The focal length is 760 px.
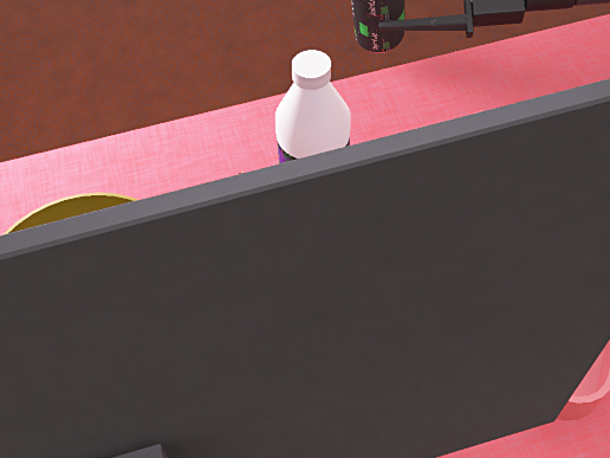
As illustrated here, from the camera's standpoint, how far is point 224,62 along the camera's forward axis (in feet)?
6.26

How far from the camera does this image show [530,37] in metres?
0.87

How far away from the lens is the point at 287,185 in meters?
0.21

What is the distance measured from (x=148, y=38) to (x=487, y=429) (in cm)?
171.1

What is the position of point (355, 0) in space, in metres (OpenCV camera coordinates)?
(0.048, -0.221, 0.732)

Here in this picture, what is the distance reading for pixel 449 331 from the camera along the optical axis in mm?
326

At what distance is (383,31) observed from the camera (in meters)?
0.77

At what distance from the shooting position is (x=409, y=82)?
32.76 inches

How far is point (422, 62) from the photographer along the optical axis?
0.85 metres

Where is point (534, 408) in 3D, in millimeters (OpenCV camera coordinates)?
(135, 105, 456)

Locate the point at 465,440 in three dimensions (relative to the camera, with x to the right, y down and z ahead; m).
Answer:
(0.097, 0.128, 0.468)

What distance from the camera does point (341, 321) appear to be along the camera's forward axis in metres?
0.29

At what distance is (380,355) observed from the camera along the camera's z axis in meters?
0.33
